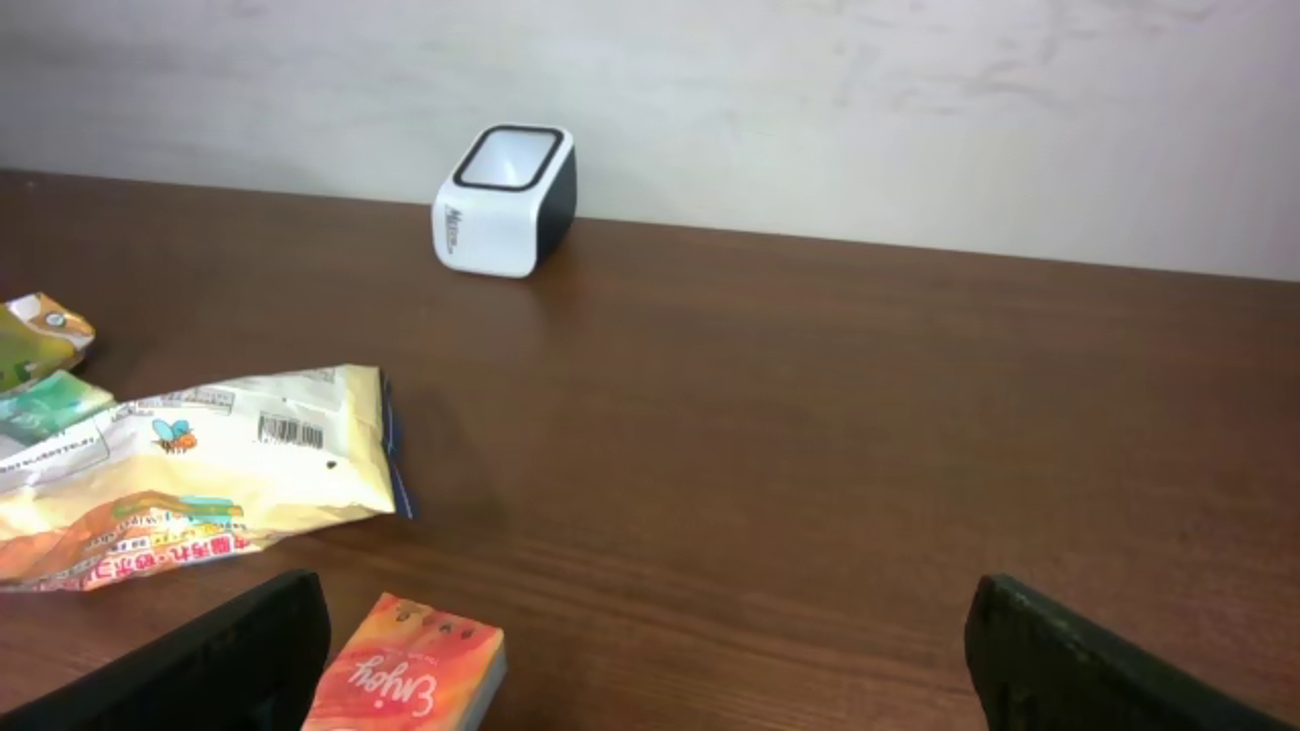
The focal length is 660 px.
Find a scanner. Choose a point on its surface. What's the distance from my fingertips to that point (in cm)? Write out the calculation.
Where the fingertips would meet: at (642, 605), depth ≈ 9.5 cm
Scanner: at (504, 202), depth ≈ 50.5 cm
Ahead = object depth - fingertip depth = 50.5 - 9.5 = 41.0 cm
Right of the fingertips ≈ -10.6 cm
Down from the fingertips ≈ -15.8 cm
Distance = sqrt(ahead^2 + right^2 + down^2) = sqrt(41.0^2 + (-10.6)^2 + (-15.8)^2) = 45.2 cm
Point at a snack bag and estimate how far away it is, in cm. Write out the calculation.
Pixel: (204, 488)
Edge pixels: (171, 393), (209, 559)
Size in pixels = sqrt((209 - 171)^2 + (559 - 393)^2) = 170 px
Real size ≈ 7.3 cm
Depth = focal length * real size / size in pixels = 660 * 7.3 / 170 = 28.3 cm
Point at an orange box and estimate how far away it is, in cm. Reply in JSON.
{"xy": [409, 667], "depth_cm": 21.3}
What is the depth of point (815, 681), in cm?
24.7
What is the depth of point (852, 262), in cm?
55.1
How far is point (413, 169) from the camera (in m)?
0.658
